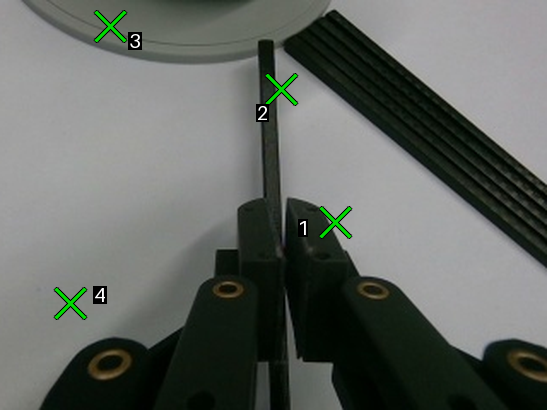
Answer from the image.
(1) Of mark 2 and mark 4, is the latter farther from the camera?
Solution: no
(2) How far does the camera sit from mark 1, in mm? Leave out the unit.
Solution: 129
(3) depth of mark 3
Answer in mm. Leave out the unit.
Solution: 140
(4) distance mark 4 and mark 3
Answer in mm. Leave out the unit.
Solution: 106
